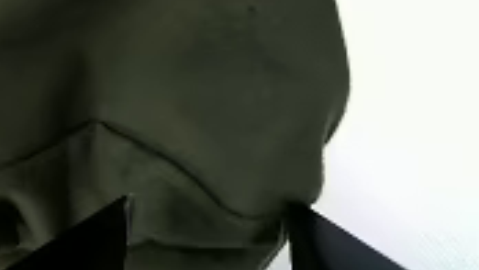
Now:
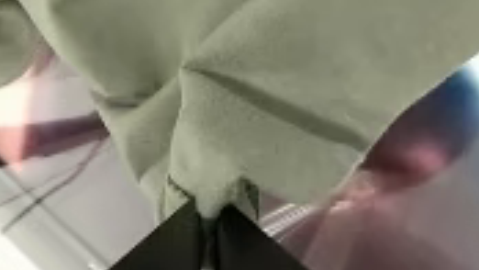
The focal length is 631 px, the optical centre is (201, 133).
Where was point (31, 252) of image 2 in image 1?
out of view
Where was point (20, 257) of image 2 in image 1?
out of view
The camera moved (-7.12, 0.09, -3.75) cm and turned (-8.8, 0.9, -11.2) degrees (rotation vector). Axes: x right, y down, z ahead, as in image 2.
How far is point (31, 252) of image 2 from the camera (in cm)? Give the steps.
Match in image 1: out of view, so can't triangulate
Estimated depth: about 46.6 cm
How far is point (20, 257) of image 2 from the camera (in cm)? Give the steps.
Match in image 1: out of view, so can't triangulate
Estimated depth: about 47.5 cm
